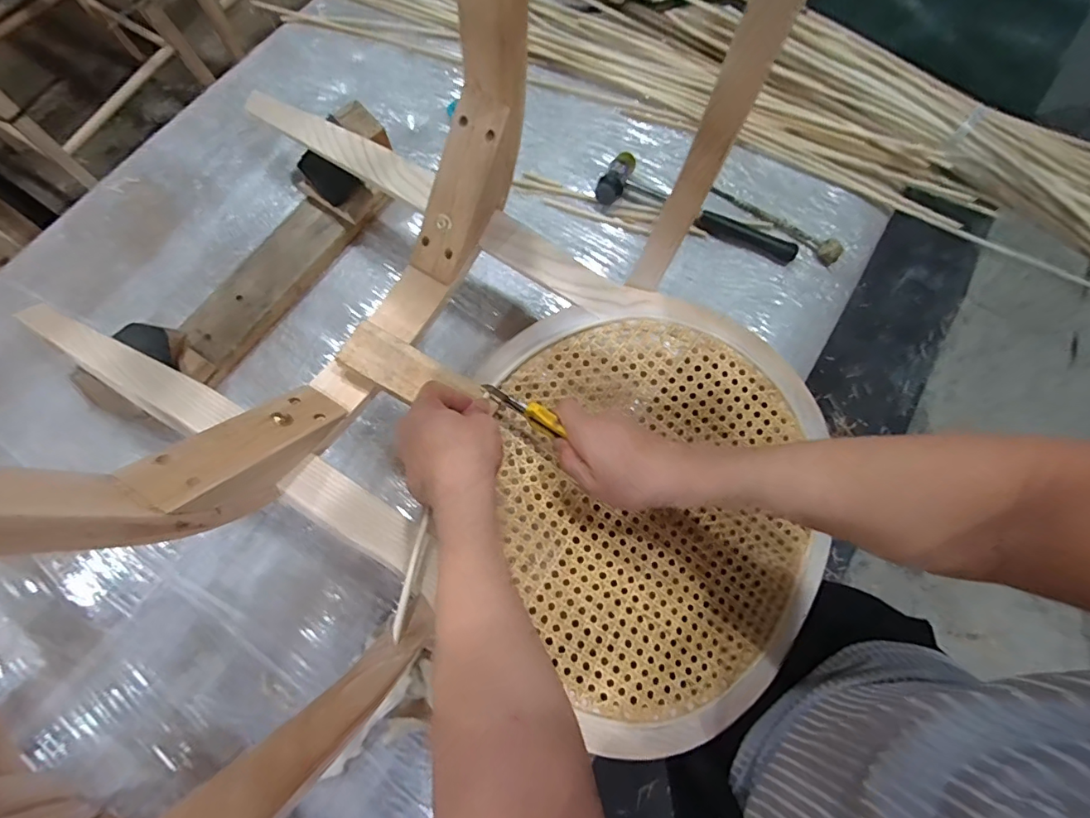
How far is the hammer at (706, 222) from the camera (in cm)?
66.5
